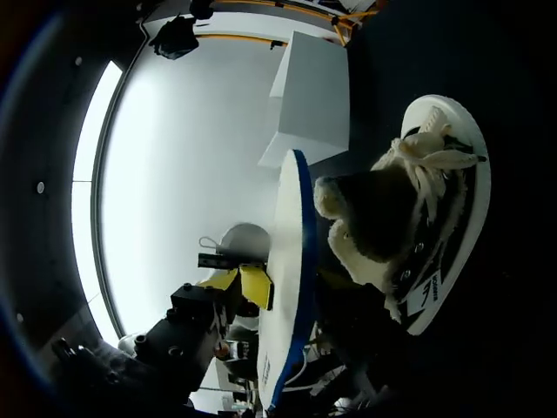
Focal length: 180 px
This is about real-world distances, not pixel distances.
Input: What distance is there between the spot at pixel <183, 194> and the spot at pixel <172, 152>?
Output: ~0.38 m
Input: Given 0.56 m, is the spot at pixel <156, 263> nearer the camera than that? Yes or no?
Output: no
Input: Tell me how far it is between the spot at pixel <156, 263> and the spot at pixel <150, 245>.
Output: ~0.18 m
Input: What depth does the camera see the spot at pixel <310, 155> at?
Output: ~0.41 m
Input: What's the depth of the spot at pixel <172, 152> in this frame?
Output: ~1.34 m
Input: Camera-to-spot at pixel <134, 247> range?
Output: ~1.33 m
